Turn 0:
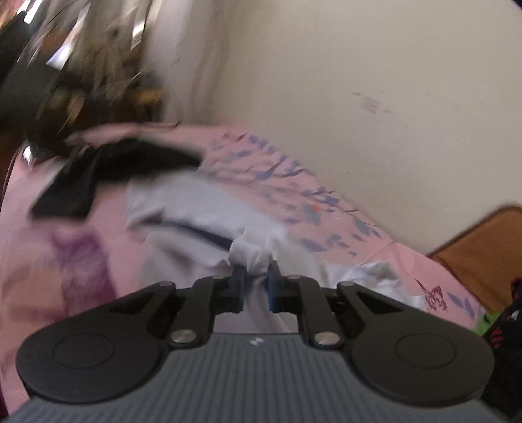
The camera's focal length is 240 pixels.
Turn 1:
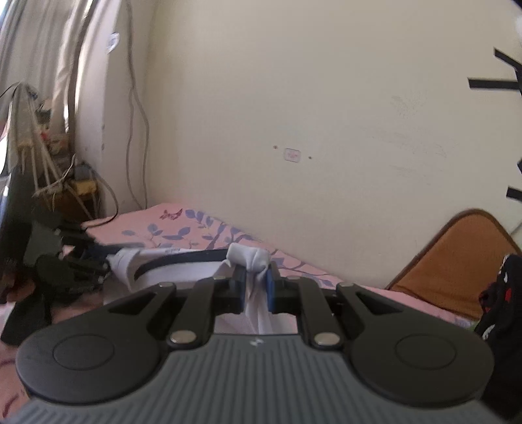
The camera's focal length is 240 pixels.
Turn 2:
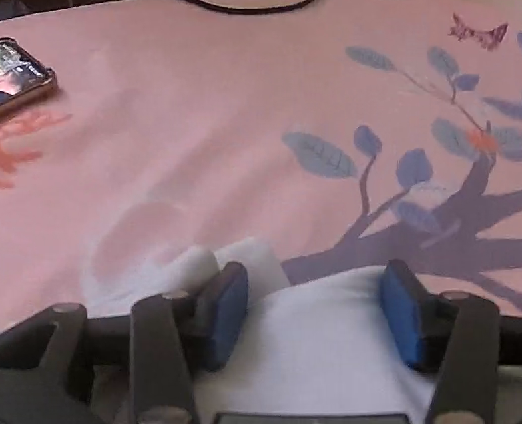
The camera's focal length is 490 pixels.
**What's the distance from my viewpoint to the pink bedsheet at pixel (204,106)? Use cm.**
33.1 centimeters

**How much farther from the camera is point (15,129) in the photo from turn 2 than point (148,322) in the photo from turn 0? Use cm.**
22.4 centimeters

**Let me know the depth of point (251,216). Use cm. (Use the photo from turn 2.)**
25.3 centimeters

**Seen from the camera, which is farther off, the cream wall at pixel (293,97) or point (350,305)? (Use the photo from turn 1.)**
the cream wall at pixel (293,97)

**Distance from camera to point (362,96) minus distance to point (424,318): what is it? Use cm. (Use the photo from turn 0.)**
32.1 centimeters

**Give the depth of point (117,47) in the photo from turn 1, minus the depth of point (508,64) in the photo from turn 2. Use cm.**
16.0 centimeters

